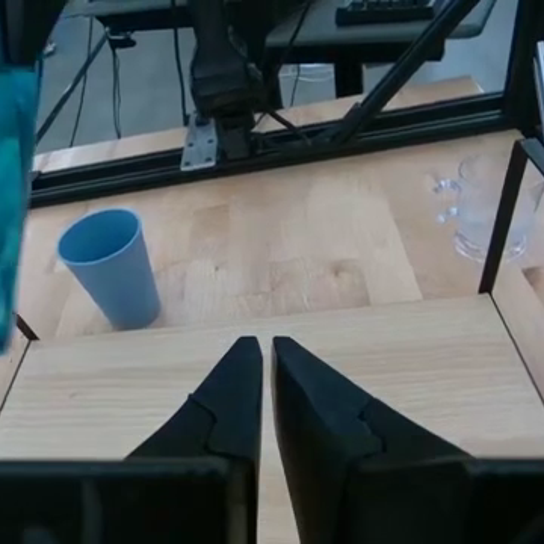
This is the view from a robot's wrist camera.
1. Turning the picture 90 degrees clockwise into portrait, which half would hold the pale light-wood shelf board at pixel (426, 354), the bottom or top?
bottom
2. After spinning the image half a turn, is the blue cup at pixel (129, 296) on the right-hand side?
yes
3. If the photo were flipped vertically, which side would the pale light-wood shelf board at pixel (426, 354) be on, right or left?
right
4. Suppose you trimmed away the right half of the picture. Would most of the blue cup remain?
yes
